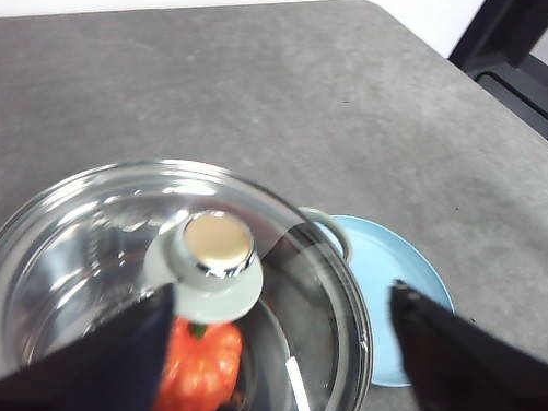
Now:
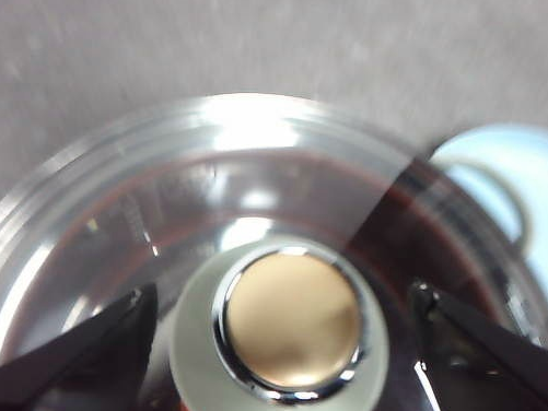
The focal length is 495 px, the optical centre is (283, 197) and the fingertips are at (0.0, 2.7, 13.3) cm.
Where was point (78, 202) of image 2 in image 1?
[69, 210]
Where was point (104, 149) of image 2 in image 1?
[90, 177]
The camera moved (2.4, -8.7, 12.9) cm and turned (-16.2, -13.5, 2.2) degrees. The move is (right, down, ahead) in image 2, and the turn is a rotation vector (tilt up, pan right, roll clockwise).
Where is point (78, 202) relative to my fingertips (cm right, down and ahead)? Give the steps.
In image 1: (69, 210)
Lens distortion: small
With the camera's turn undone = (69, 210) rotated by (16.2, 13.5, -2.2) degrees = (191, 77)
Parallax in y = 77 − 202 = -125 px
Pixels from centre = 77 − 197 = -120 px
Depth = (focal length × move down − pixels from centre × move ahead) / parallax = (495 × (-8.7) − (-120) × 12.9) / (-125) = (-4306.5 − (-1548)) / (-125) = -2758.5 / (-125) = 22.1 cm
Right of the camera = (x − centre x) × depth / focal length = (78 − 283) × 22.1 / 495 = -9.2 cm
Down from the camera = (y − centre y) × depth / focal length = (202 − 197) × 22.1 / 495 = 0.2 cm
Offset = (right, down, depth) − fingertips = (-9.2, 0.2, 22.1) − (0.0, 2.7, 13.3) = (-9.2, -2.5, 8.8) cm
Between the fingers? no
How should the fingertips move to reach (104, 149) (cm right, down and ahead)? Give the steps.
In image 1: (90, 177)
Lens distortion: small
With the camera's turn undone = (90, 177) rotated by (16.2, 13.5, -2.2) degrees = (206, 42)
Parallax in y = 42 − 149 = -107 px
Pixels from centre = 42 − 197 = -155 px
Depth = (focal length × move down − pixels from centre × move ahead) / parallax = (495 × (-8.7) − (-155) × 12.9) / (-107) = (-4306.5 − (-1999.5)) / (-107) = -2307 / (-107) = 21.6 cm
Right of the camera = (x − centre x) × depth / focal length = (104 − 283) × 21.6 / 495 = -7.8 cm
Down from the camera = (y − centre y) × depth / focal length = (149 − 197) × 21.6 / 495 = -2.1 cm
Offset = (right, down, depth) − fingertips = (-7.8, -2.1, 21.6) − (0.0, 2.7, 13.3) = (-7.8, -4.8, 8.3) cm
Between the fingers? no
